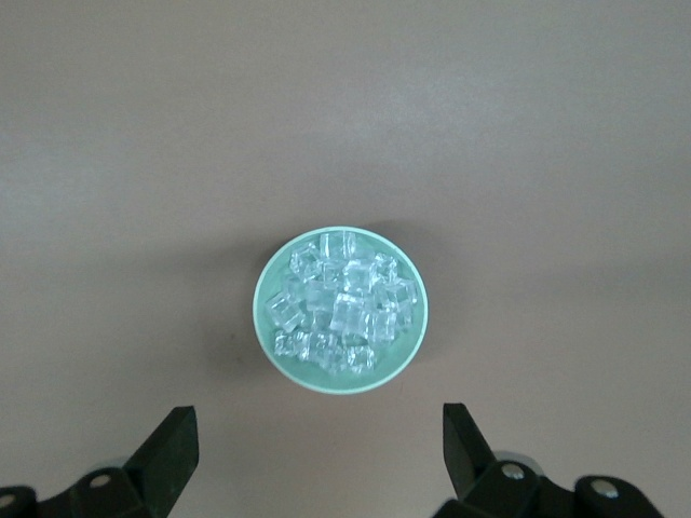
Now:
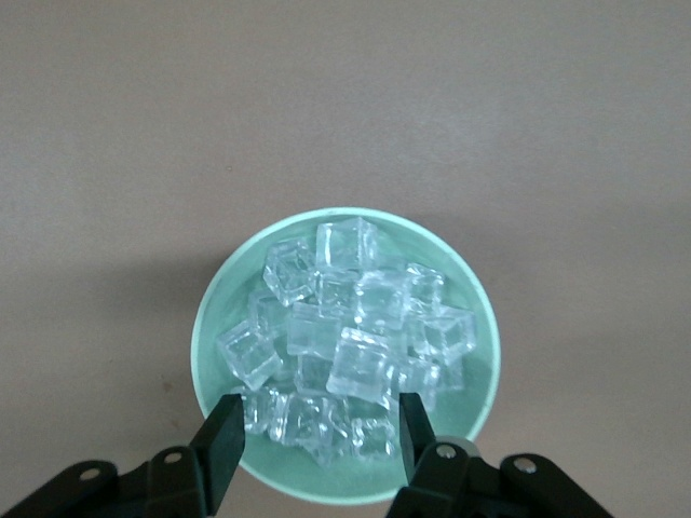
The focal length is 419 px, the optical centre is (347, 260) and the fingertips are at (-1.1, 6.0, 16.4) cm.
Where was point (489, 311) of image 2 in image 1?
[420, 281]
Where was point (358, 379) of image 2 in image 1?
[348, 322]
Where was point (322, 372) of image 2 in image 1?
[328, 320]
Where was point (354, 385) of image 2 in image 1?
[346, 326]
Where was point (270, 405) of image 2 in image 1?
[299, 340]
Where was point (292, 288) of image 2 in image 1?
[307, 272]
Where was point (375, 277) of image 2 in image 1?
[355, 264]
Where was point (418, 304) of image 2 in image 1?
[382, 278]
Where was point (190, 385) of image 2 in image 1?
[251, 332]
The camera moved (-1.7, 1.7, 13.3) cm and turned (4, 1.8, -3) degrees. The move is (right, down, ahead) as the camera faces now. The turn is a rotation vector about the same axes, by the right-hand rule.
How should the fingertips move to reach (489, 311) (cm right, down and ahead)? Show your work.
In image 1: (420, 281)
Lens distortion: small
With the camera's turn undone = (420, 281) rotated by (-4, -1.8, 3) degrees = (405, 314)
Disparity in x = 405 - 489 = -84 px
Pixels from centre = 405 - 347 = 58 px
Depth = (focal length * move right - pixels from centre * move ahead) / disparity = (419 * (-1.7) - 58 * 13.3) / (-84) = (-712.3 - 771.4) / (-84) = -1483.7 / (-84) = 17.7 cm
Right of the camera = (x - centre x) * depth / focal length = (489 - 347) * 17.7 / 419 = 6.0 cm
Down from the camera = (y - centre y) * depth / focal length = (311 - 260) * 17.7 / 419 = 2.2 cm
Offset = (right, down, depth) - fingertips = (6.0, 2.2, 17.7) - (-1.1, 6.0, 16.4) = (7.1, -3.8, 1.3) cm
Is that point where the fingertips would close? no
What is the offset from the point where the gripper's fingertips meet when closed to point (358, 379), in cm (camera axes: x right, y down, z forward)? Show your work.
In image 1: (348, 322)
Lens distortion: small
With the camera's turn undone = (348, 322) rotated by (-4, -1.8, 3) degrees = (331, 352)
Disparity in x = 331 - 358 = -27 px
Pixels from centre = 331 - 347 = -16 px
Depth = (focal length * move right - pixels from centre * move ahead) / disparity = (419 * (-1.7) - (-16) * 13.3) / (-27) = (-712.3 - (-212.8)) / (-27) = -499.5 / (-27) = 18.5 cm
Right of the camera = (x - centre x) * depth / focal length = (358 - 347) * 18.5 / 419 = 0.5 cm
Down from the camera = (y - centre y) * depth / focal length = (379 - 260) * 18.5 / 419 = 5.3 cm
Offset = (right, down, depth) - fingertips = (0.5, 5.3, 18.5) - (-1.1, 6.0, 16.4) = (1.6, -0.7, 2.1) cm
Is that point where the fingertips would close? no
